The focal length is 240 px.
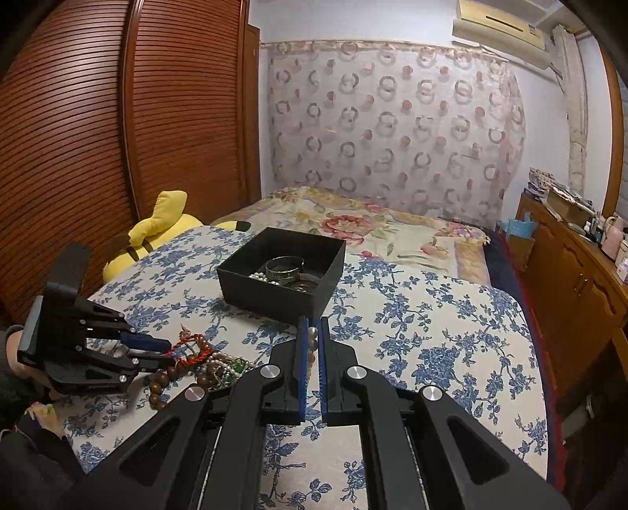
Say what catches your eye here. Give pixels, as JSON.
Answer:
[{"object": "metal bangle", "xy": [285, 265]}]

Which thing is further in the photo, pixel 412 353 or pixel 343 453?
pixel 412 353

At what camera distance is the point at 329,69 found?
1586mm

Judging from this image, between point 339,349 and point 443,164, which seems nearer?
point 339,349

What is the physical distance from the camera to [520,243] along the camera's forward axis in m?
1.233

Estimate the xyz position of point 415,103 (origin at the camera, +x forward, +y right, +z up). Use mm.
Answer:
(1508, 830, 1300)

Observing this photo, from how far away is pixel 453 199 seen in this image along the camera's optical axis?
5.785 feet

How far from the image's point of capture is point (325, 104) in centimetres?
178.1

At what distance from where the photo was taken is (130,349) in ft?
0.666

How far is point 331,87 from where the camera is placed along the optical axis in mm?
1682

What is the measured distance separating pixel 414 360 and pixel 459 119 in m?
2.034

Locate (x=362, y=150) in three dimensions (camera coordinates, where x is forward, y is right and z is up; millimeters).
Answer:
(1892, 425, 983)

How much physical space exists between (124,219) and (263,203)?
79.3cm

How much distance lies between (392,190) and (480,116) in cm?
106.0

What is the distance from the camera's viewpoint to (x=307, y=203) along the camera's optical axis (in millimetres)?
1375

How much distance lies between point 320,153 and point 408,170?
0.795 m

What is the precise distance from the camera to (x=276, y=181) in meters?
2.359

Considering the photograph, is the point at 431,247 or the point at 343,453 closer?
the point at 343,453
